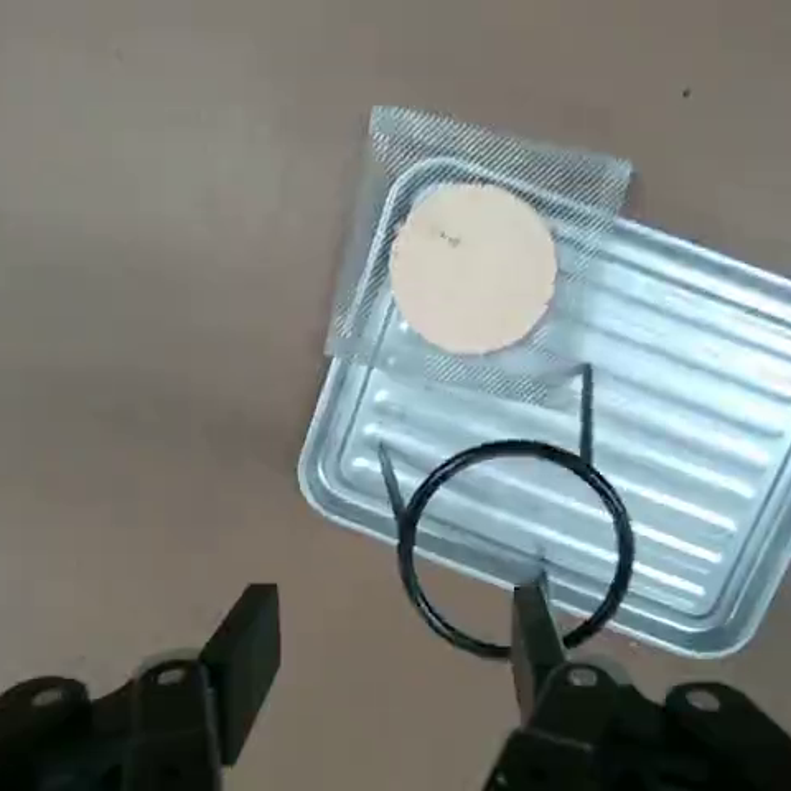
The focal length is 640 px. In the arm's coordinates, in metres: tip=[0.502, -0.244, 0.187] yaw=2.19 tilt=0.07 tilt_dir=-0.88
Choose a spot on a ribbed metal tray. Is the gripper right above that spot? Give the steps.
Ribbed metal tray: pixel (737, 374)
Where the gripper would land: (426, 520)
Gap right in the picture ~ 0.149 m
Gap up in the picture ~ 0.041 m
Picture right, in the arm's axes = (cos(yaw), sin(yaw)) = (cos(2.19), sin(2.19)) = (-0.580, 0.814)
Picture up, in the arm's axes = (-sin(yaw), cos(yaw)) = (-0.814, -0.580)
Move = gap right * picture right + gap up * picture up = 0.149 * (-0.580, 0.814) + 0.041 * (-0.814, -0.580) = (-0.120, 0.098) m
Goal = tip + move = (0.502, -0.244) + (-0.120, 0.098) = (0.382, -0.146) m
Length of the move = sqrt((-0.120)**2 + 0.098**2) = 0.155 m
Lined up (within 0.02 m)? 0.155 >= 0.02, so no
